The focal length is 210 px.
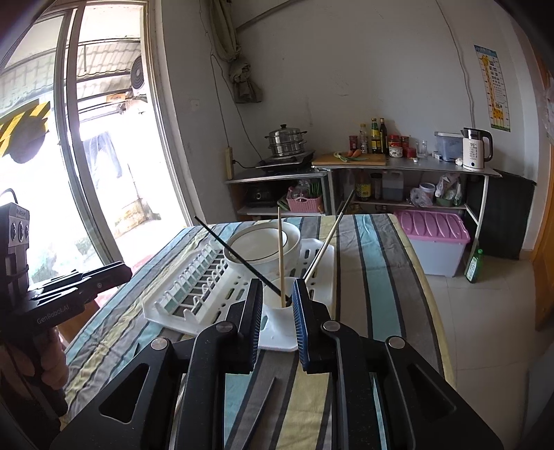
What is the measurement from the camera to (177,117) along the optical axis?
1074mm

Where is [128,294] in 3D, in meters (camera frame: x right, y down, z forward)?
(-0.395, 0.167, 0.457)

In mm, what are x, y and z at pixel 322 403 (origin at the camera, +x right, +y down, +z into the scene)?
(58, 207, 192)

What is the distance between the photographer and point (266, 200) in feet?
5.115

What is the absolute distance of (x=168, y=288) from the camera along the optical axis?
439mm

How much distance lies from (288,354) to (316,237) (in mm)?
324

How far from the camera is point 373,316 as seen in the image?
0.960 feet

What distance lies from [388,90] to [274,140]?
3.024 ft

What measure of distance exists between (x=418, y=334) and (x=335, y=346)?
0.273 m

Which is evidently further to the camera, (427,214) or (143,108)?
(143,108)

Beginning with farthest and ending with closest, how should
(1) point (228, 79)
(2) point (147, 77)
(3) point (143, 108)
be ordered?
(3) point (143, 108), (1) point (228, 79), (2) point (147, 77)

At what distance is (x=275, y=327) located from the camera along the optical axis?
28.9cm

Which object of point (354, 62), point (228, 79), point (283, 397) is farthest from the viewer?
point (228, 79)

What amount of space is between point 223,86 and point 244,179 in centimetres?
79.5

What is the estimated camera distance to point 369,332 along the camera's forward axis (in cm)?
26.8

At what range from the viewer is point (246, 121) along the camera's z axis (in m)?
1.671

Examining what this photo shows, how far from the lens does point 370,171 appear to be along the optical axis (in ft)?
4.546

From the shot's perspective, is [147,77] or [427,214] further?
[427,214]

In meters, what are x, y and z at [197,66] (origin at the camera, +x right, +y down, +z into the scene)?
(-0.540, -1.149, 1.077)

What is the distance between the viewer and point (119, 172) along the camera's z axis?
2.129 meters

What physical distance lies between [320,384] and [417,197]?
1445 mm

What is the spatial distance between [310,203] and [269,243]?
0.921m

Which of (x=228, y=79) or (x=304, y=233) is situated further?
(x=228, y=79)
